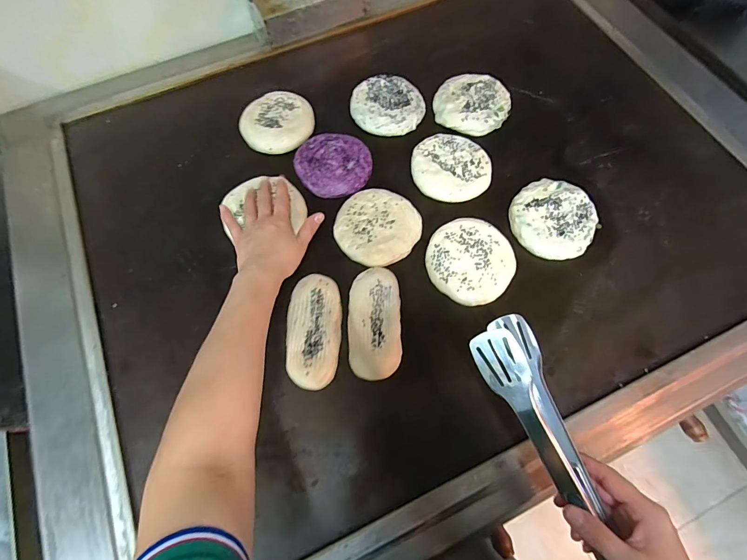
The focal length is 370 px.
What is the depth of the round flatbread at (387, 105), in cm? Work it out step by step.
Endpoints: (349, 105), (425, 105)
True size ≈ 12.9 cm
Size in the image = 425 - 349 = 76 px
Depth = focal length * true size / size in the image = 370 * 12.9 / 76 = 62.8 cm
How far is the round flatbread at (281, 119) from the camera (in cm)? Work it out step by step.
Endpoints: (238, 123), (315, 123)
True size ≈ 12.8 cm
Size in the image = 315 - 238 = 77 px
Depth = focal length * true size / size in the image = 370 * 12.8 / 77 = 61.5 cm
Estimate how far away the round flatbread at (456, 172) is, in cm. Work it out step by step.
Endpoints: (410, 168), (492, 168)
True size ≈ 12.7 cm
Size in the image = 492 - 410 = 82 px
Depth = focal length * true size / size in the image = 370 * 12.7 / 82 = 57.3 cm
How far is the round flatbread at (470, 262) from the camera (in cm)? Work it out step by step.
Endpoints: (424, 263), (516, 263)
True size ≈ 12.8 cm
Size in the image = 516 - 424 = 92 px
Depth = focal length * true size / size in the image = 370 * 12.8 / 92 = 51.5 cm
